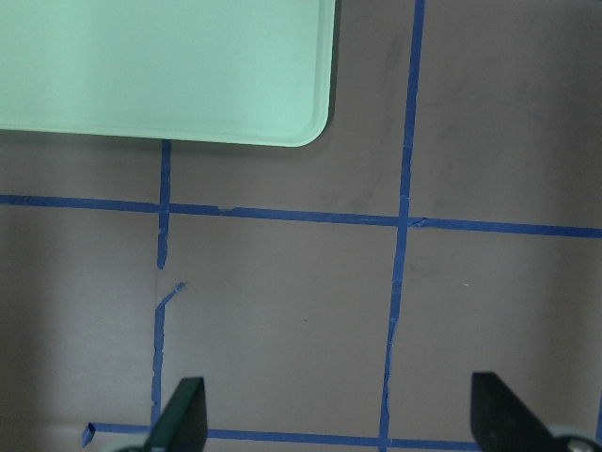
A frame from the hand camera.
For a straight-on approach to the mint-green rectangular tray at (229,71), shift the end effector 3 inches to the left and 7 inches up.
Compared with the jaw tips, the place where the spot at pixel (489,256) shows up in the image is higher.
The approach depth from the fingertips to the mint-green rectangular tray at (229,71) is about 11 inches.
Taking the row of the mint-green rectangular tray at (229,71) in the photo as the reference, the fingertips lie below it.
